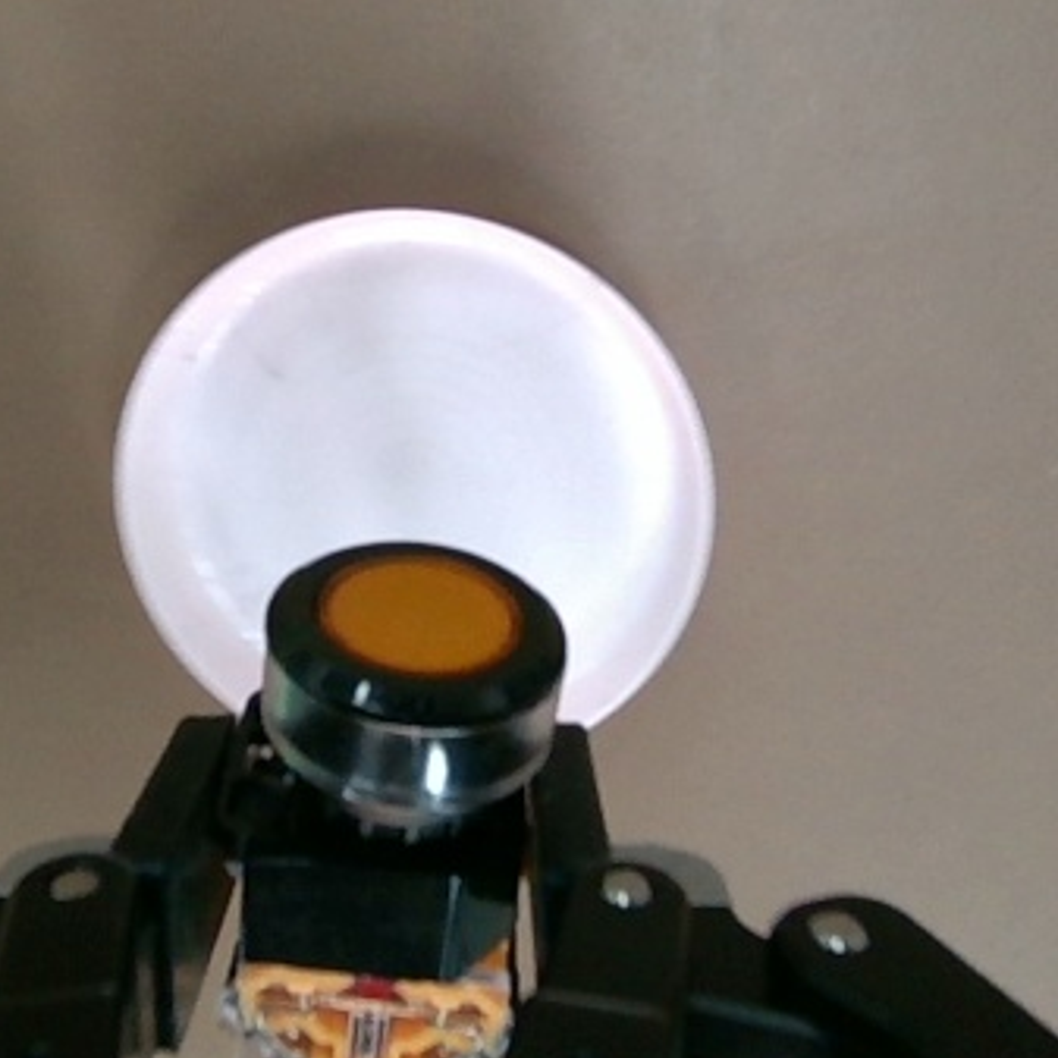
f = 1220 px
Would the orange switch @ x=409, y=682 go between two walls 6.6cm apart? Yes
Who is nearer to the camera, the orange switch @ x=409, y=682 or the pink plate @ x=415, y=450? The orange switch
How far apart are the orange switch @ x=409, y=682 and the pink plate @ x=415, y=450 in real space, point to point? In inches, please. Approximately 10.1in
